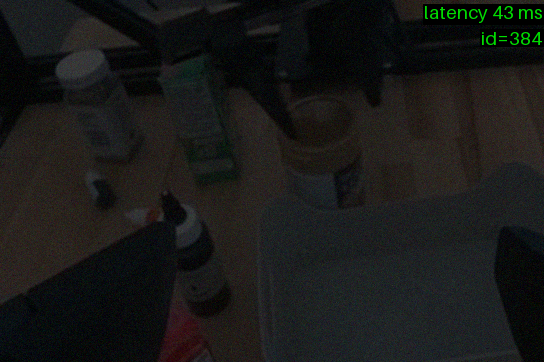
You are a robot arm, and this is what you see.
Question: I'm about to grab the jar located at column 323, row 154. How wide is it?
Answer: 5.5 centimeters

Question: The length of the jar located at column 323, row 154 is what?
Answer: 8.3 centimeters

